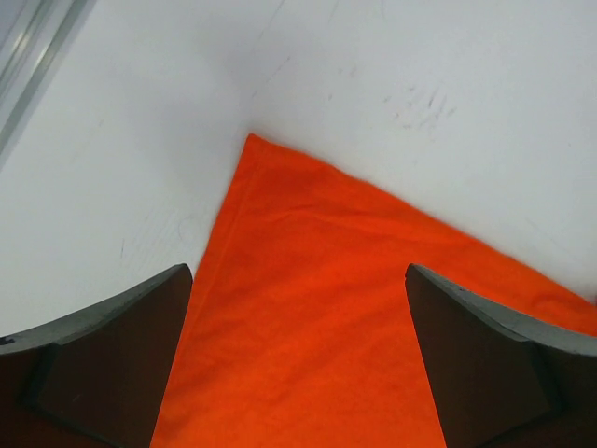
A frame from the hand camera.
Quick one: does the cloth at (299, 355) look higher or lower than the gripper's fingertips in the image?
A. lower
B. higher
A.
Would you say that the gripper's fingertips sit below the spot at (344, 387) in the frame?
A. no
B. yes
A.
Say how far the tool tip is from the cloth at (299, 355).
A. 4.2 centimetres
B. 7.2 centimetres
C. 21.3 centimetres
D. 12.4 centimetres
C.
